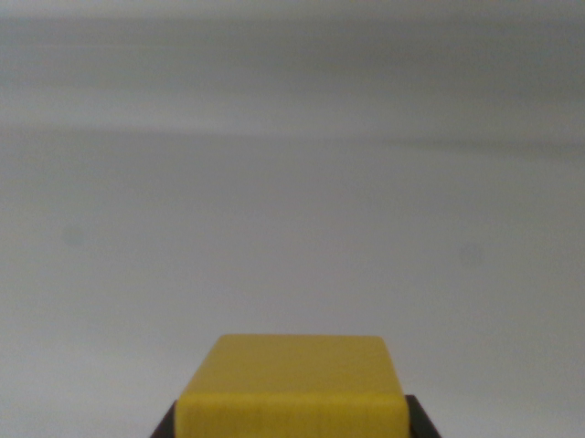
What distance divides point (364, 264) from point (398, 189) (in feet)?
0.165

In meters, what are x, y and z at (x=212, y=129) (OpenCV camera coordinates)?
(-0.052, -0.059, 0.344)

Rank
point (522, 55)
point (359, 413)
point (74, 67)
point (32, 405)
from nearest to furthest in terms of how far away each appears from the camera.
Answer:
1. point (359, 413)
2. point (522, 55)
3. point (74, 67)
4. point (32, 405)

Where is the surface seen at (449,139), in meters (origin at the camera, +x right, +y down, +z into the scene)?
(0.090, -0.051, 0.330)

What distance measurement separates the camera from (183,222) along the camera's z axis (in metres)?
0.352

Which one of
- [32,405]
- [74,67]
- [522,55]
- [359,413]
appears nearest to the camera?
[359,413]

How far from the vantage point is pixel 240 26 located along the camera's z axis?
33.5cm

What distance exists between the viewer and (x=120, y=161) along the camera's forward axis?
0.353 metres

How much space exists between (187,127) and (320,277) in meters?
0.124

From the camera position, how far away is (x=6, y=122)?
1.175 feet

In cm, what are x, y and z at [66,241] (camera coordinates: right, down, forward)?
(-14.8, 1.1, 36.2)

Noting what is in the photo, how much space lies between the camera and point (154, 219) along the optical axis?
0.354 metres

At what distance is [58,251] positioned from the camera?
36.3 cm

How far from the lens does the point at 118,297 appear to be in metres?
0.362

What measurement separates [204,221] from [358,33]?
5.77 inches

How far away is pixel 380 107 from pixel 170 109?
12.8cm

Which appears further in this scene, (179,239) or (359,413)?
(179,239)

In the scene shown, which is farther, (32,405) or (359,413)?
(32,405)

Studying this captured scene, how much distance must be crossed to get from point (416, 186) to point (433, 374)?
0.382 feet

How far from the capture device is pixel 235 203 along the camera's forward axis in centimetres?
34.7

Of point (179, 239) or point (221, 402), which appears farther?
point (179, 239)

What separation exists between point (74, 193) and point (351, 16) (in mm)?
203

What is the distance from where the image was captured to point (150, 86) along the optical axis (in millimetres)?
345
